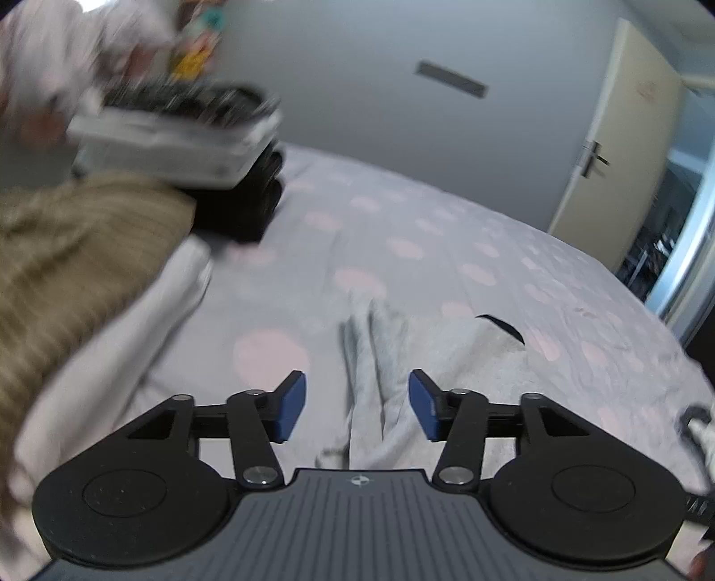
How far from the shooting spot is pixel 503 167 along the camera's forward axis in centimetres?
177.6

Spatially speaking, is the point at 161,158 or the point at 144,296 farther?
the point at 161,158

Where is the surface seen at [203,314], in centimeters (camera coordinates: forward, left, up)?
(30.1, 15.4, -1.8)

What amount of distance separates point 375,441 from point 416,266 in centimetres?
33.9

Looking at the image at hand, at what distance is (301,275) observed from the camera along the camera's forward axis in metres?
0.407

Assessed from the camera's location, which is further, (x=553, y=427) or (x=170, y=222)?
(x=170, y=222)

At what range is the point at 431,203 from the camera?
92.7 cm

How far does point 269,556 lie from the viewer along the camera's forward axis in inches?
1.56

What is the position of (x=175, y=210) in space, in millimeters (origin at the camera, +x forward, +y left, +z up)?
(260, 166, 78)

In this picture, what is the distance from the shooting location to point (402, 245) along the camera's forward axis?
0.579 metres

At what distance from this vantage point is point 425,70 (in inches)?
60.80

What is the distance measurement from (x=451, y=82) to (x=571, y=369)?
178.6cm

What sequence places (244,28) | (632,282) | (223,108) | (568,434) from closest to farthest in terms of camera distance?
(568,434), (223,108), (244,28), (632,282)

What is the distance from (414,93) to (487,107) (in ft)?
1.441

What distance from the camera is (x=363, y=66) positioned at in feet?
5.075

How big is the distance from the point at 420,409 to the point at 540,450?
0.056 m

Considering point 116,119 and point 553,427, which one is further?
point 116,119

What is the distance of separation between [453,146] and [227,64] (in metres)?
1.454

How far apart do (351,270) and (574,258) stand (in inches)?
38.89

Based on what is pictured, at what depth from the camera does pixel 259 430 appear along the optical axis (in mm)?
79

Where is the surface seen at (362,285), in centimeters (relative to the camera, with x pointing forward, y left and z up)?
(42.8, -0.4, 1.4)

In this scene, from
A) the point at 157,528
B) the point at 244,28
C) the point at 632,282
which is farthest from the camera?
the point at 632,282

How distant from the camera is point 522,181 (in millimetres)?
1800
